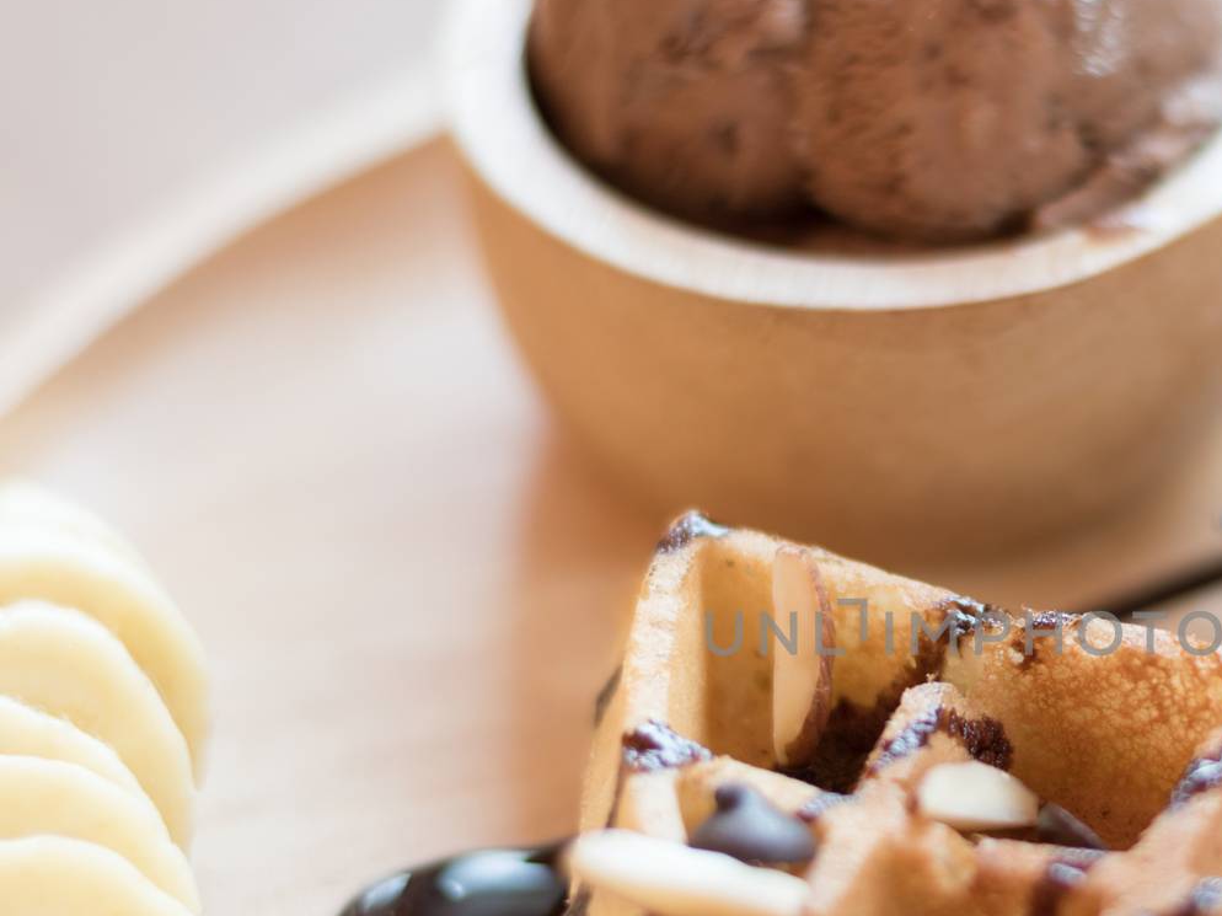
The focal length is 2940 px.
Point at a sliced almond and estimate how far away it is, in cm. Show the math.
Position in the image: (687, 880)
Opposite edges: (569, 853), (802, 910)
Apparent size = sqrt((802 - 569)**2 + (910 - 853)**2) = 240 px
Actual size ~ 1.6 cm
Depth = focal length * actual size / apparent size = 2940 * 1.6 / 240 = 19.6 cm
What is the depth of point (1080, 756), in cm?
22.2
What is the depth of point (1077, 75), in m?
0.256
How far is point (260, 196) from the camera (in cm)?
32.2
